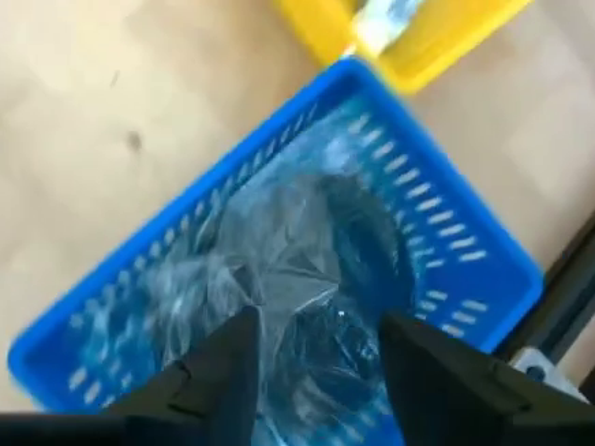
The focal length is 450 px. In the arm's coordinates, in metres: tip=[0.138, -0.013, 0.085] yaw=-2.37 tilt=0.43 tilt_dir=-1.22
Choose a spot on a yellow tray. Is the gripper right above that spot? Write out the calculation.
Yellow tray: pixel (453, 22)
Spot straight below the gripper: (257, 297)
Offset right in the picture ≈ 0.101 m
Offset up in the picture ≈ 0.140 m
Picture right, in the arm's axes = (cos(yaw), sin(yaw)) = (cos(-2.37), sin(-2.37)) = (-0.717, -0.697)
Picture up, in the arm's axes = (-sin(yaw), cos(yaw)) = (0.697, -0.717)
Move = offset right · picture right + offset up · picture up = 0.101 · (-0.717, -0.697) + 0.140 · (0.697, -0.717) = (0.025, -0.171) m
Target = tip + move = (0.138, -0.013) + (0.025, -0.171) = (0.163, -0.184) m
Distance to move = √(0.025² + (-0.171)²) = 0.173 m
Lined up (within 0.02 m)? 0.173 ≥ 0.02, so no
